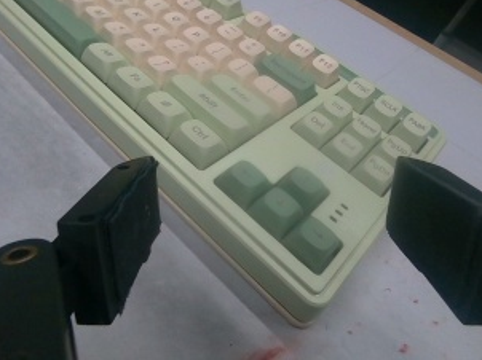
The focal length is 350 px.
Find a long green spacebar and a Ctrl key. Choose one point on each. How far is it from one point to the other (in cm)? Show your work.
Long green spacebar: pixel (69, 29), depth ≈ 18.0 cm
Ctrl key: pixel (197, 140), depth ≈ 15.1 cm
Difference in the image plane ≈ 9.4 cm
Depth difference = 18.0 - 15.1 = 2.9 cm
Straight-line distance = √(difference in the image plane² + depth difference²) = √(9.4² + 2.9²) = 9.8 cm
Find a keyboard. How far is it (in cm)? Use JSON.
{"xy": [216, 93], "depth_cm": 17.9}
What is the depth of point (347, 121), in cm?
18.9
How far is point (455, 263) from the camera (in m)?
0.074
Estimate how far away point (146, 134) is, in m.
0.156
